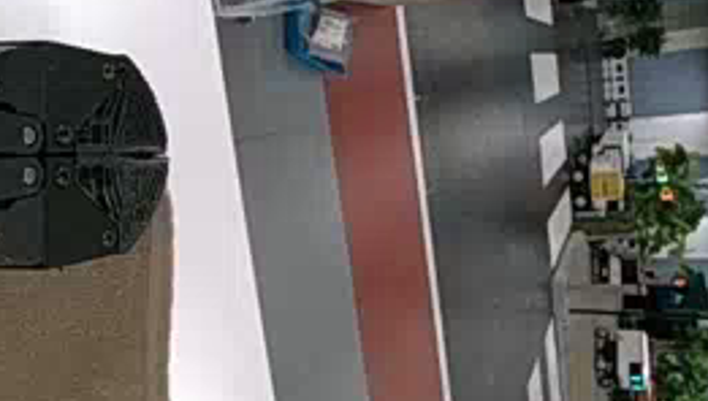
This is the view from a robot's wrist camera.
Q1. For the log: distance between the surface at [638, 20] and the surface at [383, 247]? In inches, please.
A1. ~382.9 in

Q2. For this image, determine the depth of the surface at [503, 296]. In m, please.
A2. ~4.647 m

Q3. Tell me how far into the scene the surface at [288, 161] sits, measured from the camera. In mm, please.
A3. ~2021 mm

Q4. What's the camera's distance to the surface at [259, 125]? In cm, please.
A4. ~187.4 cm

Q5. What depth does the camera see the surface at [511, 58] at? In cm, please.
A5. ~541.0 cm

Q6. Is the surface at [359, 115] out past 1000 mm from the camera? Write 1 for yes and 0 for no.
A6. 1

